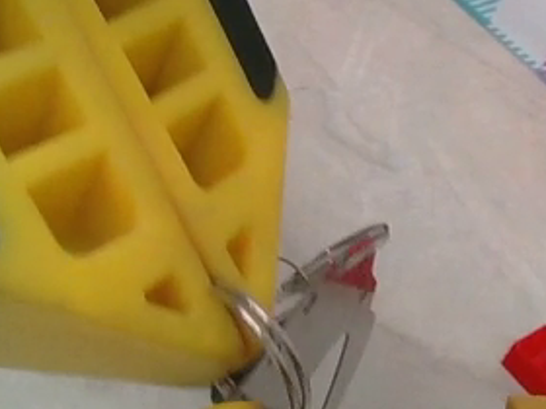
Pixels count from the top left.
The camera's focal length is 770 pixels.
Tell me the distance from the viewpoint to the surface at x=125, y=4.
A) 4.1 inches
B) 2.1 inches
A) 4.1 inches
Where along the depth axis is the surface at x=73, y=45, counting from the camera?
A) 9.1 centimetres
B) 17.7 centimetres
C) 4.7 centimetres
A) 9.1 centimetres
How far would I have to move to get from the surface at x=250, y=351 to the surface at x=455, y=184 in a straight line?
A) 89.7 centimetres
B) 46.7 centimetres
B) 46.7 centimetres
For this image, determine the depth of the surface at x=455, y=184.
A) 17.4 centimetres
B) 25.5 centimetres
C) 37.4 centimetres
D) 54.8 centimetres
D) 54.8 centimetres
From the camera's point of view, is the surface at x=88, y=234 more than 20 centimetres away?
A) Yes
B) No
B) No
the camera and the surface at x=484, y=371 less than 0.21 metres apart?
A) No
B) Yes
A) No
